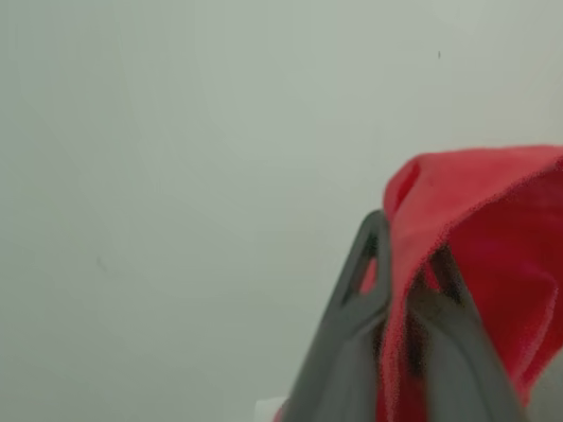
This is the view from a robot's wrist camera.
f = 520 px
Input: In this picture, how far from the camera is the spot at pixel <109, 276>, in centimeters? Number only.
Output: 59.7
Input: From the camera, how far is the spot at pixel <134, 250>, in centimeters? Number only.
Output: 59.5
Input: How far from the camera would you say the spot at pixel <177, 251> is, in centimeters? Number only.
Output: 61.3
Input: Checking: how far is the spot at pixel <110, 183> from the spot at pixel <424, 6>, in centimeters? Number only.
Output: 40.5
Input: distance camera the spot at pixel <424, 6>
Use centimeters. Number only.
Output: 59.2
